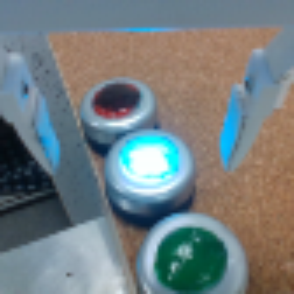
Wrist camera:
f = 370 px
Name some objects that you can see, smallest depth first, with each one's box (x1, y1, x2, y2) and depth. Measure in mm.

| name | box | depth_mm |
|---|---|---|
| green push button | [154, 228, 228, 294] | 211 |
| glowing blue button | [119, 136, 178, 182] | 259 |
| black keyboard | [0, 119, 56, 210] | 1823 |

